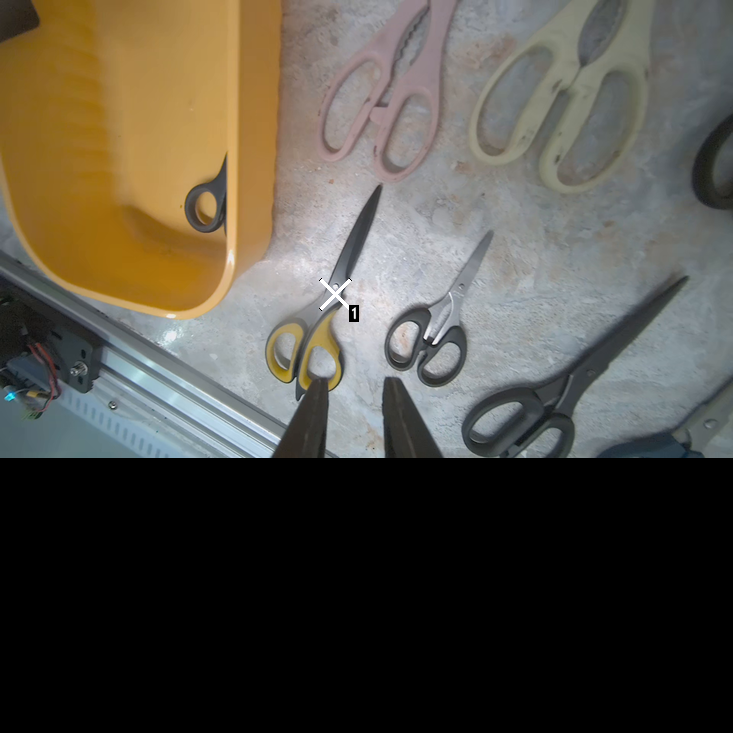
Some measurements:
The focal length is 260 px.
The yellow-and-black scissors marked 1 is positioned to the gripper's left.
